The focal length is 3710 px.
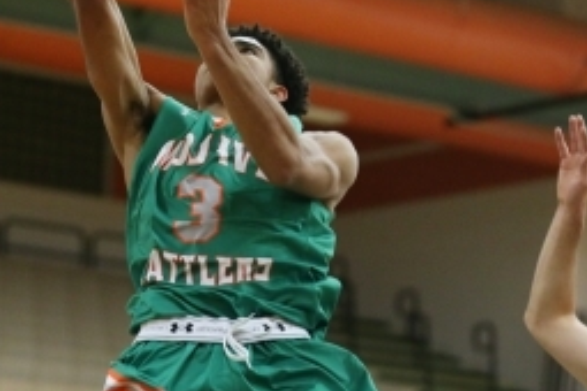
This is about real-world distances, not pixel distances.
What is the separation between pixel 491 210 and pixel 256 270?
102 ft

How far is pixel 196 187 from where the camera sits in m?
8.63

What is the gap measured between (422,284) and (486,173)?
146 cm

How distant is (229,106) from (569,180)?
2.16m

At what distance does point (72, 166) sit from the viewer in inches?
1560

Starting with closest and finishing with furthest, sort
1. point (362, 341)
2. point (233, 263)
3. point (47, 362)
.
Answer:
point (233, 263), point (47, 362), point (362, 341)

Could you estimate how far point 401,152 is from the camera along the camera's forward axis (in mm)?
41772

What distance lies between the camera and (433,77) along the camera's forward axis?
33051 millimetres

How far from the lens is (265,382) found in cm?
833

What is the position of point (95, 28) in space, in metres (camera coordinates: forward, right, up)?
(8.95, -0.48, 0.40)

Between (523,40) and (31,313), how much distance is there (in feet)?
18.7

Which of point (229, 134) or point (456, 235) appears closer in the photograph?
point (229, 134)

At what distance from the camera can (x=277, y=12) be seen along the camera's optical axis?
2697 cm

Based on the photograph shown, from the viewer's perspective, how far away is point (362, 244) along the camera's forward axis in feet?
137

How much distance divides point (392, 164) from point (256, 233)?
109 feet

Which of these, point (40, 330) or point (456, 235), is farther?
point (456, 235)

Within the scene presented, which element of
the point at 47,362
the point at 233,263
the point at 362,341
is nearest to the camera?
the point at 233,263

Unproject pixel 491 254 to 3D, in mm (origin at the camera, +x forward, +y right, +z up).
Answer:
(39257, 2093, -620)

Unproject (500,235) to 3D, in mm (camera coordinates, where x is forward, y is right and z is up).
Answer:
(39279, 2192, -426)

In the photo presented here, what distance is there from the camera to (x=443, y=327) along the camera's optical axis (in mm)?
39734

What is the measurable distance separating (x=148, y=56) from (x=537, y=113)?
490 cm

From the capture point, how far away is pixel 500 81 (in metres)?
30.5

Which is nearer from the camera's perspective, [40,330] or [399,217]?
[40,330]
